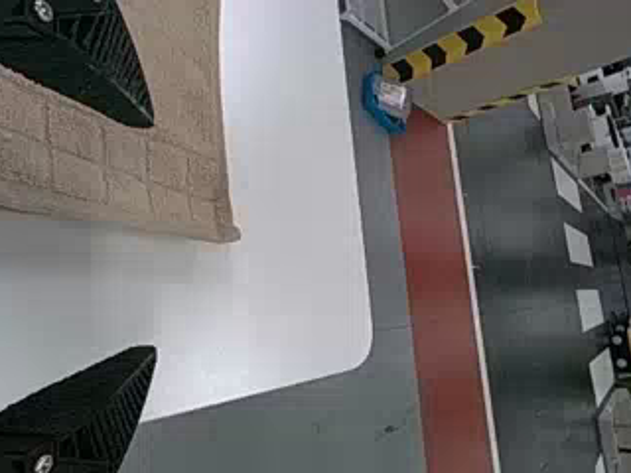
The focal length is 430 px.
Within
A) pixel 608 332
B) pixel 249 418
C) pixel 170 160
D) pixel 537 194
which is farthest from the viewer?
pixel 608 332

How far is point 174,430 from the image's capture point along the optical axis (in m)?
1.094

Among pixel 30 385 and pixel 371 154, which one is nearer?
pixel 30 385

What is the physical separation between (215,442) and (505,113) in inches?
172.40

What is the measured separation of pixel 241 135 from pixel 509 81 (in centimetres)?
247.7

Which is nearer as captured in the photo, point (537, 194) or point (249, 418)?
point (249, 418)

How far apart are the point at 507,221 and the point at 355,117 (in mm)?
2309

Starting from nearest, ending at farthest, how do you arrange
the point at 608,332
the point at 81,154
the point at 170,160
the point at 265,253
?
the point at 81,154 → the point at 170,160 → the point at 265,253 → the point at 608,332

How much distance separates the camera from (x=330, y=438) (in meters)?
1.537

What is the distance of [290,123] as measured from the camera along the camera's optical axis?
40.0 centimetres

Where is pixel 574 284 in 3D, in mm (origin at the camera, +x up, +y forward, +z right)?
(-643, 5584, 3453)

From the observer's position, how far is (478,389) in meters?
2.622

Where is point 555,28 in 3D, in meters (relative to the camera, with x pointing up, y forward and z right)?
(0.973, 1.951, 1.120)

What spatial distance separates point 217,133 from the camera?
1.087ft

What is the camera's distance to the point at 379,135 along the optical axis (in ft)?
7.347

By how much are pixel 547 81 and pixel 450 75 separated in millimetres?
605

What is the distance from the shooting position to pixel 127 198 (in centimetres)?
26.3

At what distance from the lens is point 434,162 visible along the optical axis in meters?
2.749

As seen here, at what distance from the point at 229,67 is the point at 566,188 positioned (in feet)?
24.059

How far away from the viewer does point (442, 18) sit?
6.807ft

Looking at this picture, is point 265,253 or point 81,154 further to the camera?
point 265,253

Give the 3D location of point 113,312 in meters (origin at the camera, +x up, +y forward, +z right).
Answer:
(-0.044, 0.250, -0.117)

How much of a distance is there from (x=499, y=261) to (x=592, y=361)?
3421mm
